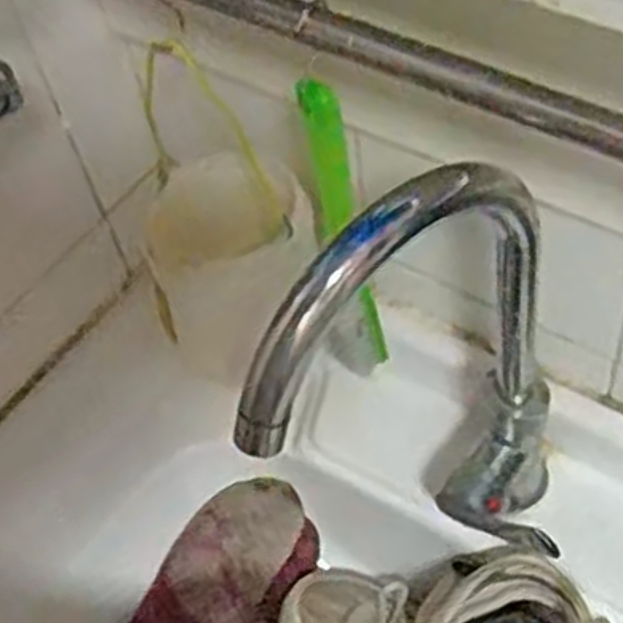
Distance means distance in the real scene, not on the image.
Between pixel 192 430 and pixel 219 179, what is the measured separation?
20.9 centimetres

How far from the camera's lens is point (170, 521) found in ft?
2.585

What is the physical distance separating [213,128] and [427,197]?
317mm

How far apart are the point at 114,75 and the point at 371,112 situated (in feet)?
0.652

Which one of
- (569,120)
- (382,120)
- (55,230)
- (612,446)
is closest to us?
(569,120)

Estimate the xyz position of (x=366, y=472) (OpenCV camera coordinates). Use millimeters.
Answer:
(41, 120, 748)

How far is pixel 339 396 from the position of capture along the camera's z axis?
2.530ft

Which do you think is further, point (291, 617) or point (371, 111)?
point (291, 617)

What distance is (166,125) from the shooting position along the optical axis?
0.708 meters

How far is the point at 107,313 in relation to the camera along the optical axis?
806 millimetres

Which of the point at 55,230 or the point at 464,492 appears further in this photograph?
the point at 55,230

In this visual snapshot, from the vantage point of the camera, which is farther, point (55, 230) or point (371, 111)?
point (55, 230)

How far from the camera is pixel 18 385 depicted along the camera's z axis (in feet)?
2.545

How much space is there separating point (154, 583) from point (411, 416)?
9.31 inches

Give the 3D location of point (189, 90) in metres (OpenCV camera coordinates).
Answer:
(-0.080, -0.146, 0.695)

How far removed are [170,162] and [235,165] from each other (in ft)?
0.146

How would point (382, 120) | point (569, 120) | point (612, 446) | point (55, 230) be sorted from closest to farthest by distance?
point (569, 120), point (382, 120), point (612, 446), point (55, 230)

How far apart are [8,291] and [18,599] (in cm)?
22.8

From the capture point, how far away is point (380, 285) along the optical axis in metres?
0.750

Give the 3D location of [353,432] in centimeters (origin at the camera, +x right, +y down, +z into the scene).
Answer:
(3.2, 9.1, 75.5)

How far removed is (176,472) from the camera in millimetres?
798

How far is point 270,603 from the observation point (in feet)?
2.573

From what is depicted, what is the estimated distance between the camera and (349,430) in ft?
2.480
